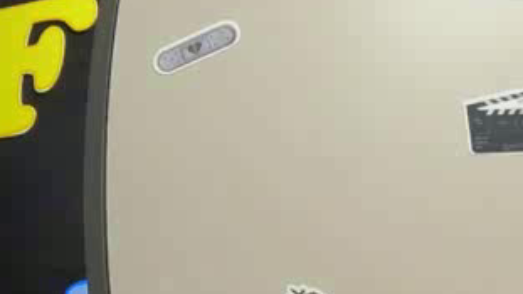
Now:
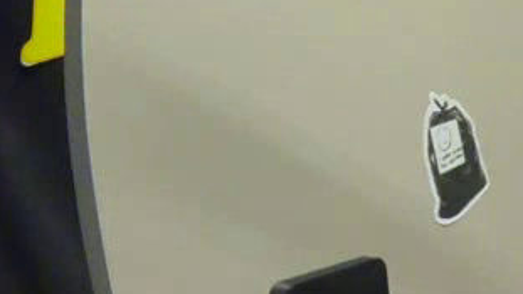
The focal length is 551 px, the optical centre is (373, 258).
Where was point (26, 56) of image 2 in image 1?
out of view
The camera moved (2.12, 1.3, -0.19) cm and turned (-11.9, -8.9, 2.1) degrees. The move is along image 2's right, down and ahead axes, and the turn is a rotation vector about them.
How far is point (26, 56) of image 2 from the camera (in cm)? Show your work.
Same point in image 1: out of view, so can't triangulate
Depth by eye ≈ 82.2 cm
